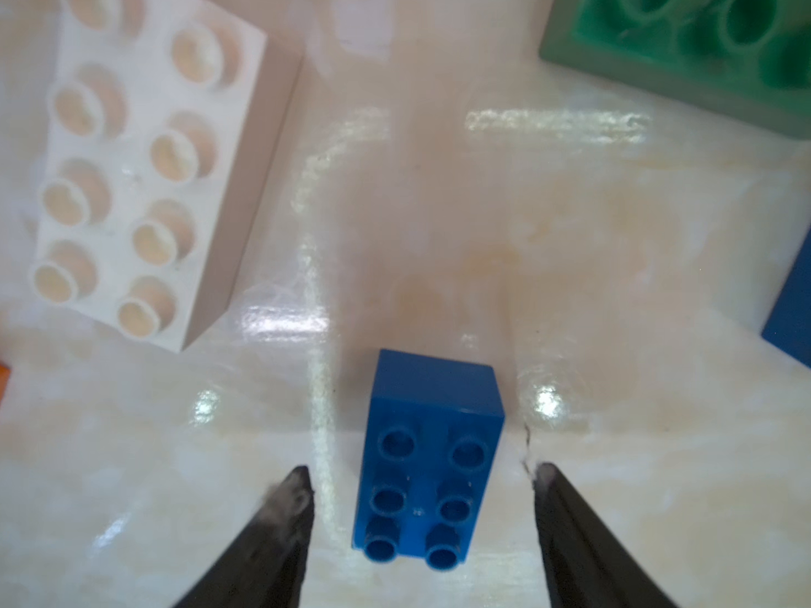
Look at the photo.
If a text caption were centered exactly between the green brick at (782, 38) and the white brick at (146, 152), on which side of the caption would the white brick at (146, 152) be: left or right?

left

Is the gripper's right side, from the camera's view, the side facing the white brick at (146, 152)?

no

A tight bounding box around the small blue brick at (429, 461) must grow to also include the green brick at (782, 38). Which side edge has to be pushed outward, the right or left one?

right

